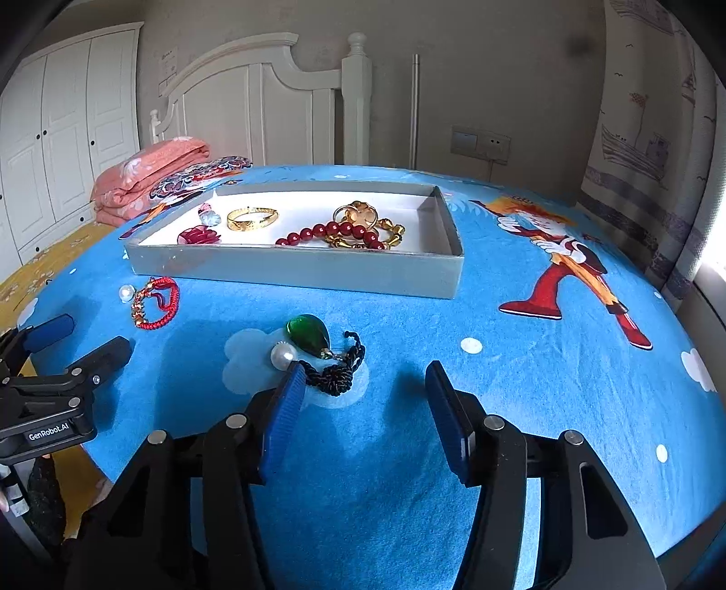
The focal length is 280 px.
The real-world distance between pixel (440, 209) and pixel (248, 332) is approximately 21.0 cm.
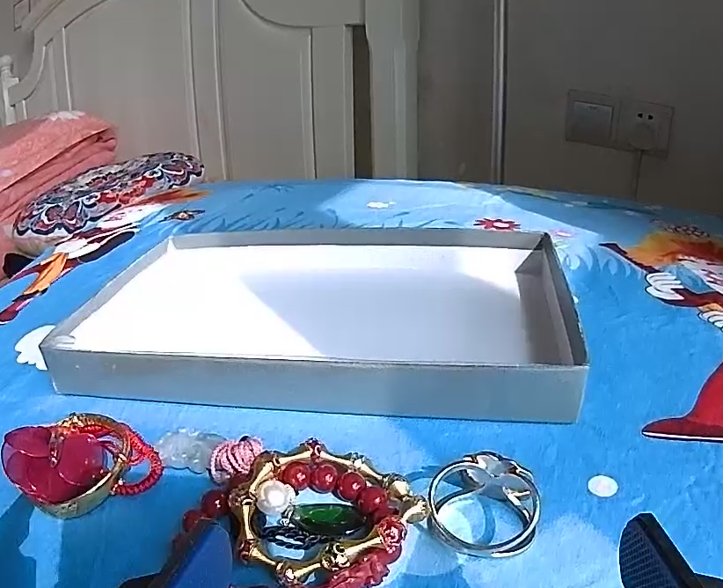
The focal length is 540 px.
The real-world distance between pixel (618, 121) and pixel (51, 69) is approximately 154.1 cm.
